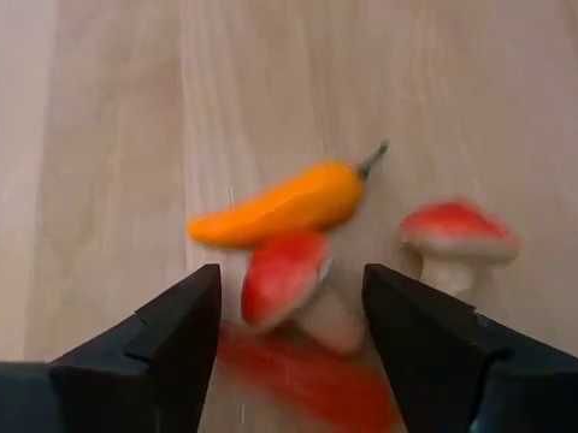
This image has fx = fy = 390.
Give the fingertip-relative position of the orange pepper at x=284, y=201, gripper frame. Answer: 0 inches to the left, 1 inch up, 0 inches forward
